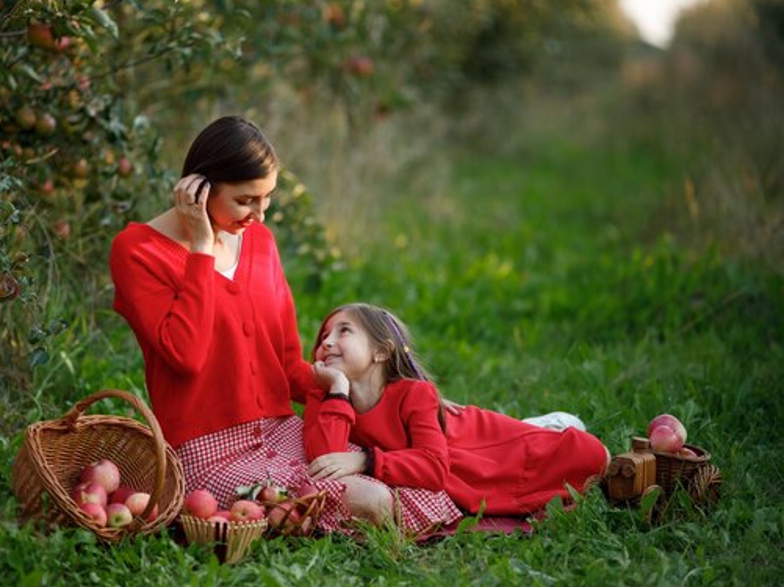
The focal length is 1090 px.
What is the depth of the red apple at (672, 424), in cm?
385.4
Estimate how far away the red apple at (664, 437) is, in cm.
378.9
